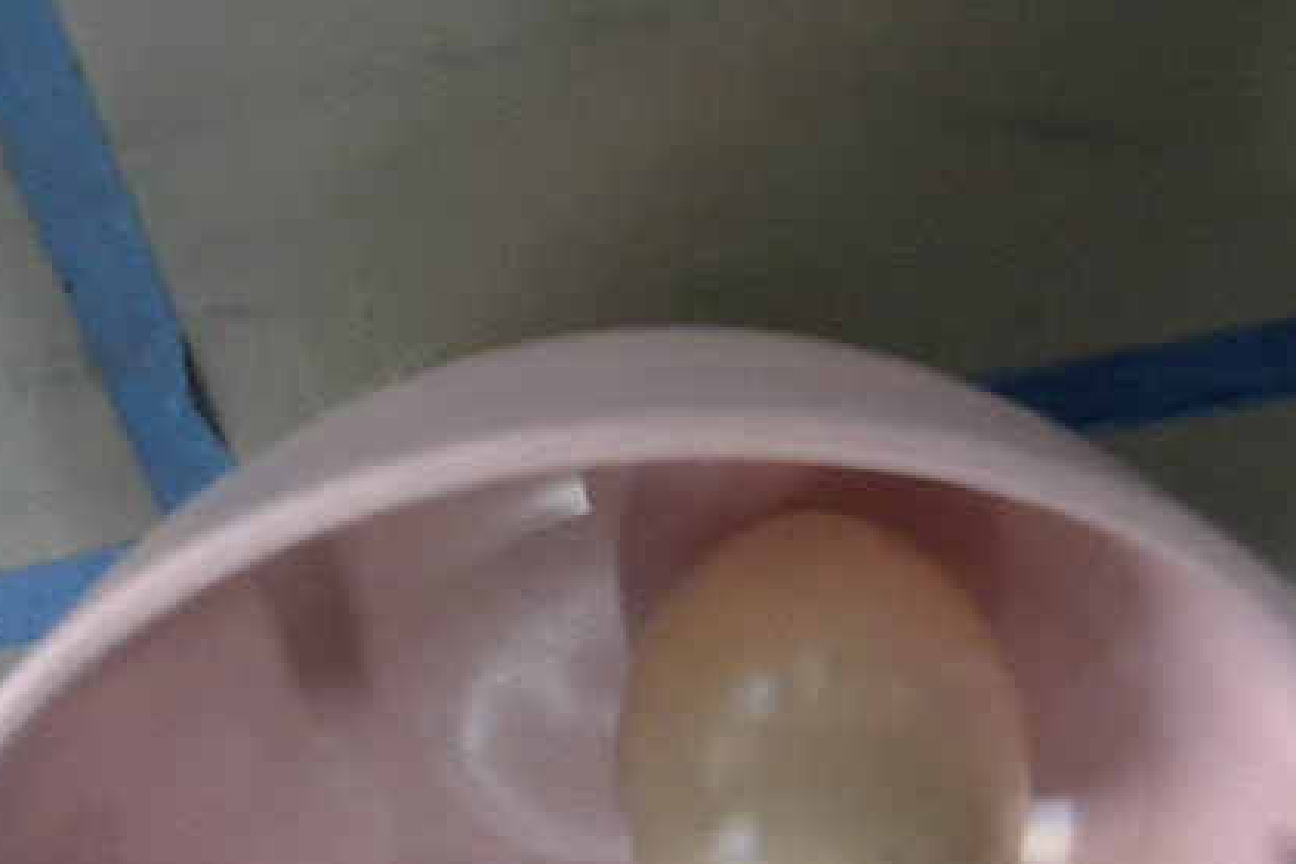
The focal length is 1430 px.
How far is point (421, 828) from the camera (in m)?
0.167
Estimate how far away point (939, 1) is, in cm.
13.4
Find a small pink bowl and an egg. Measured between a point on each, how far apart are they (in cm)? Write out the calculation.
Small pink bowl: pixel (328, 711), depth: about 15.5 cm
Egg: pixel (822, 726), depth: about 13.7 cm
Difference across the image: about 5.1 cm
Depth difference = 15.5 - 13.7 = 1.8 cm
Distance = sqrt(difference across the image^2 + depth difference^2) = sqrt(5.1^2 + 1.8^2) = 5.4 cm
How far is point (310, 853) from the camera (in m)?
0.161
